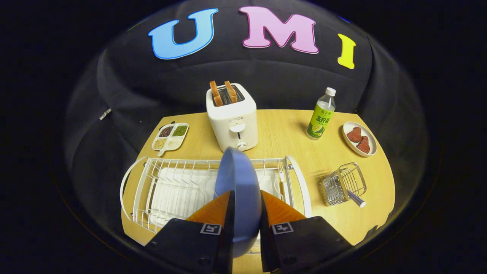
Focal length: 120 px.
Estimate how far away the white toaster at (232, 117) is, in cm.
27.1
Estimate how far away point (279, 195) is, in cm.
26.9
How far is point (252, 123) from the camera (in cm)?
29.8
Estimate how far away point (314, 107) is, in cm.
59.7
